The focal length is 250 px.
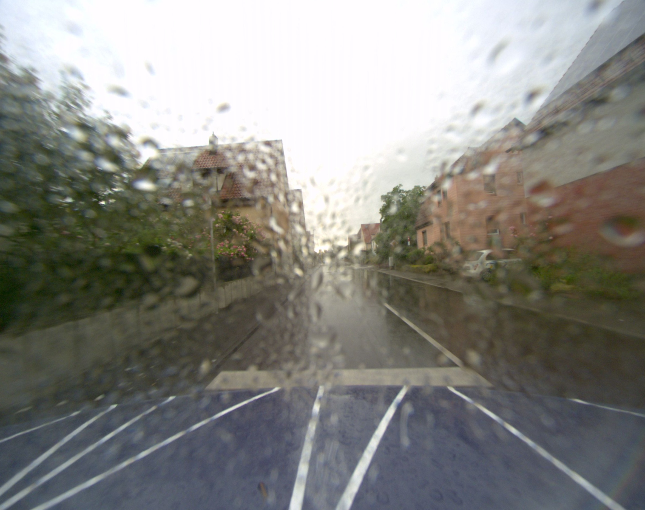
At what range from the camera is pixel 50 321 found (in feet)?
9.62

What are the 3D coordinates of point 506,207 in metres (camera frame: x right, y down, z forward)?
(12.33, -3.17, 16.85)

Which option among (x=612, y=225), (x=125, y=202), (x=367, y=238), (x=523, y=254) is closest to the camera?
(x=125, y=202)

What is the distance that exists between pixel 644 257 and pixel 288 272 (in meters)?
16.9

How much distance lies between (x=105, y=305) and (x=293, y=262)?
61.8 feet

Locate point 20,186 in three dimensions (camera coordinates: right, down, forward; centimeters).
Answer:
(-332, -74, 276)

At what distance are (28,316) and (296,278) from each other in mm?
17409

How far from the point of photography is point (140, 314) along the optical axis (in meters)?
4.19

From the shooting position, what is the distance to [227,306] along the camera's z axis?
7.73 meters

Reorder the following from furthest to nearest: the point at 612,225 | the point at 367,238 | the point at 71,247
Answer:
the point at 367,238 > the point at 612,225 > the point at 71,247

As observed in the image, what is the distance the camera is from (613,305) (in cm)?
667

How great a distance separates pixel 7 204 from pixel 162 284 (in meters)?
2.34

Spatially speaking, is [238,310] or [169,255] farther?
[238,310]

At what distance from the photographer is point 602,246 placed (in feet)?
26.1

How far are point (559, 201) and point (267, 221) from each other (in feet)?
43.5

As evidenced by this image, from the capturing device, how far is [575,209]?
8.94 m

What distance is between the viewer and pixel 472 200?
16.9 metres

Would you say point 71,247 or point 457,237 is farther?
point 457,237

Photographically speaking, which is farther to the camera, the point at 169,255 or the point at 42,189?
the point at 169,255

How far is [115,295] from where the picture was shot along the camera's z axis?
3.85 meters

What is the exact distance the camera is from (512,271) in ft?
32.2

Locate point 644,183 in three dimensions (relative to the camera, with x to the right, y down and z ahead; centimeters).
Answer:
(889, -197, 694)

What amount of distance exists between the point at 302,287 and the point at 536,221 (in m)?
11.5
